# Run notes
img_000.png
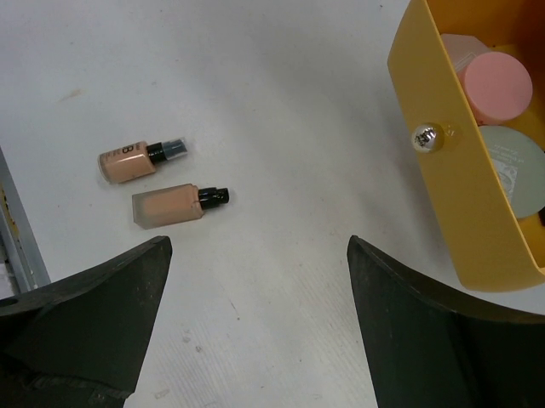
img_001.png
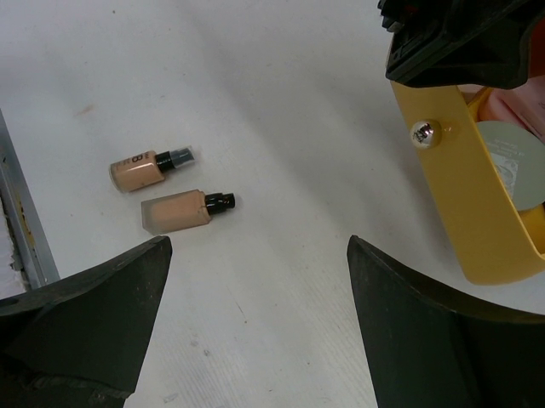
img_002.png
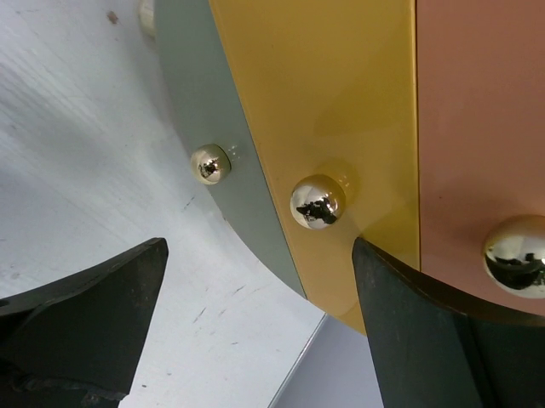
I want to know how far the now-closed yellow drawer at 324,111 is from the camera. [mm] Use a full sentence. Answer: The now-closed yellow drawer at 324,111 is at a depth of 119mm.
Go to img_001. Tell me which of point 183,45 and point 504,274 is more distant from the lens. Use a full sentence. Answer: Of point 183,45 and point 504,274, the more distant from the viewpoint is point 183,45.
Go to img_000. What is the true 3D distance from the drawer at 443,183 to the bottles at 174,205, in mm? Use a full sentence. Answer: distance from the drawer at 443,183 to the bottles at 174,205 is roughly 248mm
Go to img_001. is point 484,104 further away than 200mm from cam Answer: yes
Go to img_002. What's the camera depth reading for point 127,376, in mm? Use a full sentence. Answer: The camera is separated from point 127,376 by 111mm.
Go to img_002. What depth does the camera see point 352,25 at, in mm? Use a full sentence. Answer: The camera depth at point 352,25 is 95mm.
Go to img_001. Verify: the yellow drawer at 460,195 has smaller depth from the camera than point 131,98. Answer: yes
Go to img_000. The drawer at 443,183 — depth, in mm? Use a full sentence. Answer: Measured from the camera, the drawer at 443,183 is 244mm away.
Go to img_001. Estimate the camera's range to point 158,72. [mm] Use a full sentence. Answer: Point 158,72 lies at roughly 466mm from the camera.
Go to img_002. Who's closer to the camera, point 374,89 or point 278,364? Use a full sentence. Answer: In the comparison between point 374,89 and point 278,364, the closer to the camera is point 374,89.
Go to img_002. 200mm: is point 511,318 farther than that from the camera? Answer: no
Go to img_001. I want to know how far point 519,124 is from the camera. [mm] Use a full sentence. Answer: Point 519,124 is at a depth of 254mm.
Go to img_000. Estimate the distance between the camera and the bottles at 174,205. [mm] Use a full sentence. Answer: The camera's distance to the bottles at 174,205 comes out to 343mm.
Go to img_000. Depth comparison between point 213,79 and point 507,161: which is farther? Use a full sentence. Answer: Between point 213,79 and point 507,161, the object deeper in the scene is point 213,79.
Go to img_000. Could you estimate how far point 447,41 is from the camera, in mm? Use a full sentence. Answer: The estimated depth of point 447,41 from the camera is 277mm.
